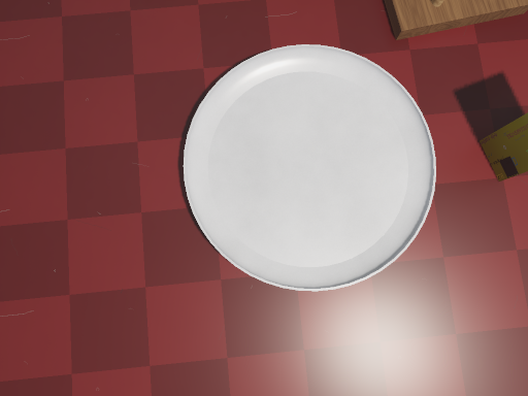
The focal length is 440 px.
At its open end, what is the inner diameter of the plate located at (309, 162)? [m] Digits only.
0.177
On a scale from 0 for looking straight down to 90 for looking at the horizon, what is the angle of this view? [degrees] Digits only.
9
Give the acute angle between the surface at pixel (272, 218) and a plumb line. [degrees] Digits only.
90
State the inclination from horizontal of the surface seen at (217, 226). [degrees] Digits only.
24
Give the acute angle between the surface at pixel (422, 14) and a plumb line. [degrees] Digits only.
90
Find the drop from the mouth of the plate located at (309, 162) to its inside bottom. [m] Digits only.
0.011
